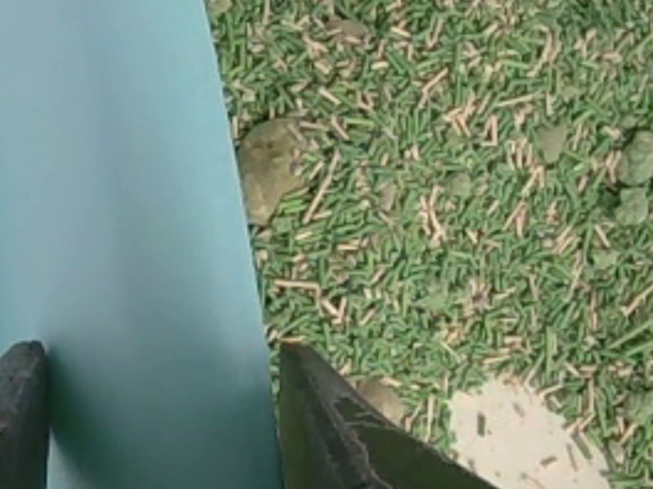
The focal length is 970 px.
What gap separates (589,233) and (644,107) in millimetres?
49

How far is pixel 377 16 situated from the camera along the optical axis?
0.997 ft

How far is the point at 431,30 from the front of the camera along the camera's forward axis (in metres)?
0.307

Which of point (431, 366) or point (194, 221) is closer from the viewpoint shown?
point (194, 221)

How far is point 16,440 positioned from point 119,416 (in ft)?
0.052

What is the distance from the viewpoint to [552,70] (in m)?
0.321

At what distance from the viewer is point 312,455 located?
4.35 inches

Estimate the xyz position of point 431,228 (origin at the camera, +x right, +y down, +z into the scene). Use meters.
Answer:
(0.030, -0.005, 0.291)

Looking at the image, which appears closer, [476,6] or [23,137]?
[23,137]

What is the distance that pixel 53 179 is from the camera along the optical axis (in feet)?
0.445

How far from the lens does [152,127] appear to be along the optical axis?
120 mm

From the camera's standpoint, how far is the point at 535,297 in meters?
0.304

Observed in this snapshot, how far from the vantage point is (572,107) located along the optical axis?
0.320 m

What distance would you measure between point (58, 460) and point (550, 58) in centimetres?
23.3

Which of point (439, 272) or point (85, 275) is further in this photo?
point (439, 272)

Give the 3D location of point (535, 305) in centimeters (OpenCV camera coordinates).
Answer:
(6.2, 1.8, 30.4)

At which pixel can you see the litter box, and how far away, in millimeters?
(35, 77), 139 millimeters

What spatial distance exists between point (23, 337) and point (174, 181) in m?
0.051
